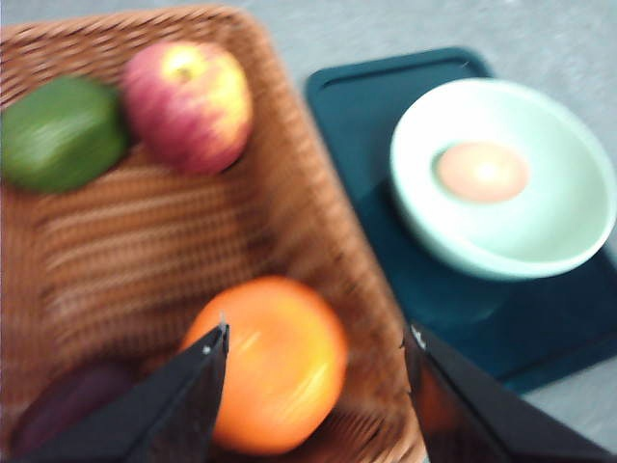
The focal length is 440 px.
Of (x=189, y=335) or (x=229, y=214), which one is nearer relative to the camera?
(x=189, y=335)

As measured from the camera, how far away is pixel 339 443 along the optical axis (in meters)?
0.210

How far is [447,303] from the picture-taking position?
0.290 m

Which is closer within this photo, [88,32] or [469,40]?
[88,32]

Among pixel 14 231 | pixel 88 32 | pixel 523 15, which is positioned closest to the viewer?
pixel 14 231

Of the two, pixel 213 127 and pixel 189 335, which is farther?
pixel 213 127

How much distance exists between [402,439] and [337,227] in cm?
10.5

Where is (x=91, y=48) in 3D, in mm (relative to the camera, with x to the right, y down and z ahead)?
(-145, -115, 278)

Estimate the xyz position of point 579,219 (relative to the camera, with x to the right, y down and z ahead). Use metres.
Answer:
(0.170, -0.008, 0.289)

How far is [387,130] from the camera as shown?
13.66 inches

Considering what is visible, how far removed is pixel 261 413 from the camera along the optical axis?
0.184 m

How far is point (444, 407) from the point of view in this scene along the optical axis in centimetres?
9.7

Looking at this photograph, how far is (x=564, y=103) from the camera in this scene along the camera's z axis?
0.389 meters

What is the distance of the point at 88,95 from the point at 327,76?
0.592ft

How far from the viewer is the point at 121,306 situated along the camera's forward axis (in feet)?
0.821

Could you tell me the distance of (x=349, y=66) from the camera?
1.193 ft

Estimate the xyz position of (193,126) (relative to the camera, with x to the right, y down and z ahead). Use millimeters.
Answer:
(-70, -57, 240)

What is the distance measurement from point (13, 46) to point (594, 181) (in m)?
0.377

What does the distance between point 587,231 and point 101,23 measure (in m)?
0.327

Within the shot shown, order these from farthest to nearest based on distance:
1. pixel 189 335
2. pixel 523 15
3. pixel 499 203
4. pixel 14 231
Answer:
pixel 523 15
pixel 499 203
pixel 14 231
pixel 189 335

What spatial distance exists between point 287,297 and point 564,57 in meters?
0.376

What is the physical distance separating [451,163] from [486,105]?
0.156 ft

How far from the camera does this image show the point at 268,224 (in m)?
0.281
